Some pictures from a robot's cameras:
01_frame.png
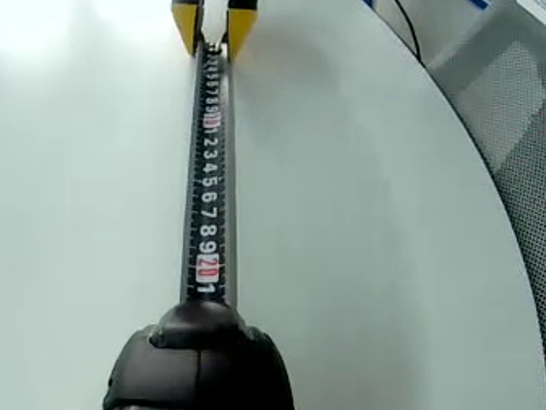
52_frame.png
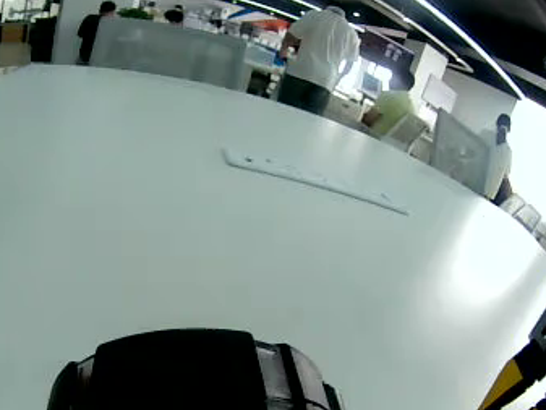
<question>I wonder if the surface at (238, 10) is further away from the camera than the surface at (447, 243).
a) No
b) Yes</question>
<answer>b</answer>
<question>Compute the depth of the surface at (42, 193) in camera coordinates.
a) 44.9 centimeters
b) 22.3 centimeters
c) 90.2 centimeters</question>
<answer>b</answer>
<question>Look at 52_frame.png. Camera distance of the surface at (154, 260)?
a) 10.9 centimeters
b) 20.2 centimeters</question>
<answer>b</answer>
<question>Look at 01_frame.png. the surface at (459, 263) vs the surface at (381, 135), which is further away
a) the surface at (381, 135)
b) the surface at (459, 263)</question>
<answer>a</answer>
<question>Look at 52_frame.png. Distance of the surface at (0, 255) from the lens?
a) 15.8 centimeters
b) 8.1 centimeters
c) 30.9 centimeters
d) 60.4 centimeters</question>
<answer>a</answer>
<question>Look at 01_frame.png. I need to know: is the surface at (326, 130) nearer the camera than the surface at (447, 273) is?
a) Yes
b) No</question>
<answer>b</answer>
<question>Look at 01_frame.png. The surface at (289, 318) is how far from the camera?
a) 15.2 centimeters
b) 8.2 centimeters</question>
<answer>a</answer>
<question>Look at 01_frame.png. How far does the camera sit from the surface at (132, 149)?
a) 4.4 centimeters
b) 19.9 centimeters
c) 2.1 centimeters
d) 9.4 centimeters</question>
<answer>b</answer>
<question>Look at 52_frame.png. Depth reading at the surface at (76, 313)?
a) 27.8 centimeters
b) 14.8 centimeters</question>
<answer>b</answer>
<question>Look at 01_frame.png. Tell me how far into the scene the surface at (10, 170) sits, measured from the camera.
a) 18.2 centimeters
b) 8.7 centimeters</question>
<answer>a</answer>
